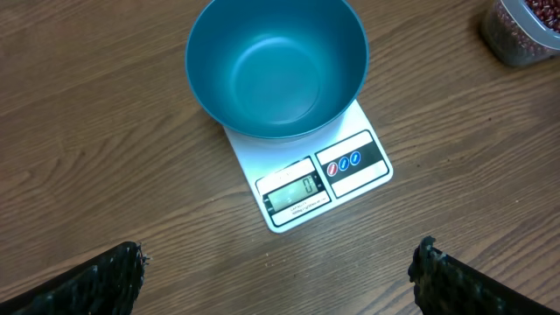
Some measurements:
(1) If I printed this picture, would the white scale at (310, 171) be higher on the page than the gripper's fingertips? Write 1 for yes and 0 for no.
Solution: 1
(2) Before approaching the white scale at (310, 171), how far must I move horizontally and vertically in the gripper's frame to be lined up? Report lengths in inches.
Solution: right 1.3; down 3.1
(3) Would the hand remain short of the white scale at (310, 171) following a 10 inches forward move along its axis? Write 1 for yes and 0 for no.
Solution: 0
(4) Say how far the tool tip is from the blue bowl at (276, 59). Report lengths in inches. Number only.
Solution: 10.7
